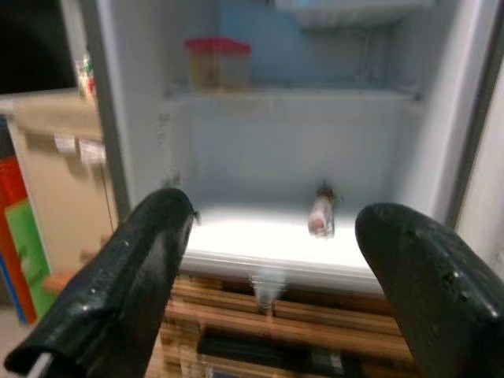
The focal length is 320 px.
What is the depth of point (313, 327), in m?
0.352
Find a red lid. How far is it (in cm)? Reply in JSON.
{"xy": [217, 43], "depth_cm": 40.5}
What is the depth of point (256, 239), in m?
0.439
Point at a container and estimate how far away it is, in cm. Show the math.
Pixel: (219, 59)
Edges: (217, 37), (217, 88)
Span in pixels = 88 - 37 = 51 px
Physical span: about 6.3 cm
Distance = focal length * physical span / span in pixels = 320 * 6.3 / 51 = 39.5 cm
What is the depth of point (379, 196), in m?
0.510
